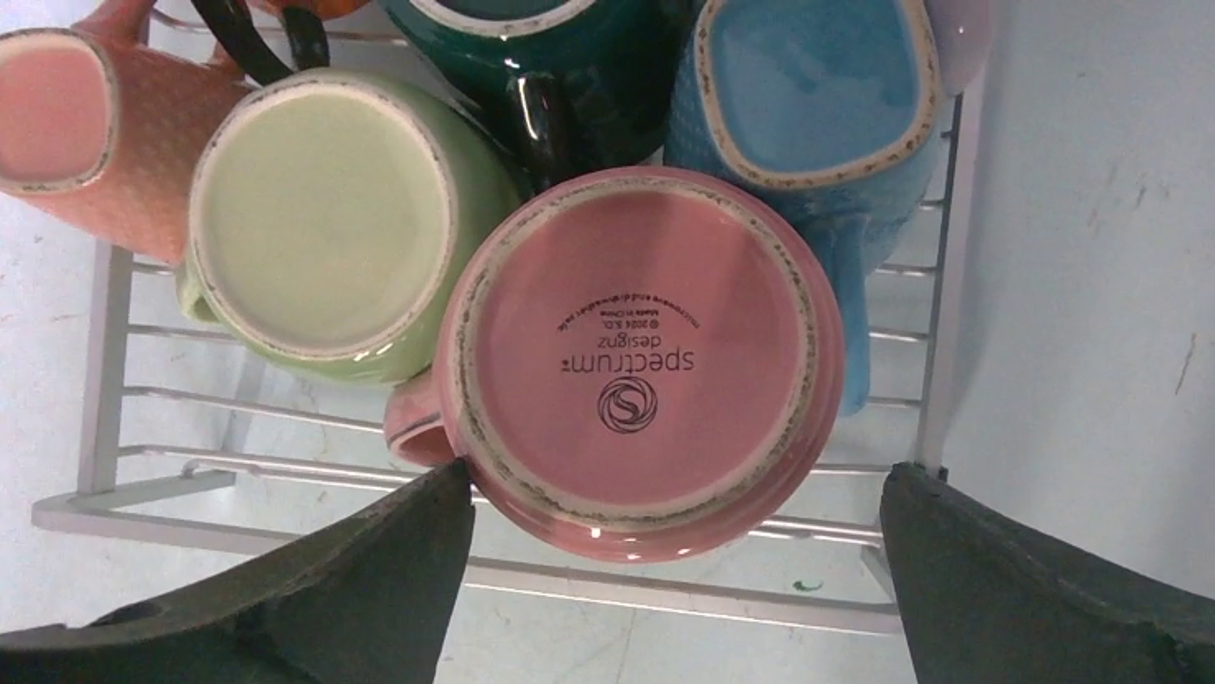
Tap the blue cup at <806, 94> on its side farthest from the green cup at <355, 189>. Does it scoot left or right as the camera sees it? left
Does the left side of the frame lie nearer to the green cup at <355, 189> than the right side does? yes
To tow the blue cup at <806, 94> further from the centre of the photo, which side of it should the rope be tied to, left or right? right
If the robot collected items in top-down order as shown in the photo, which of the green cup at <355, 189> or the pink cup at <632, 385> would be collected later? the pink cup
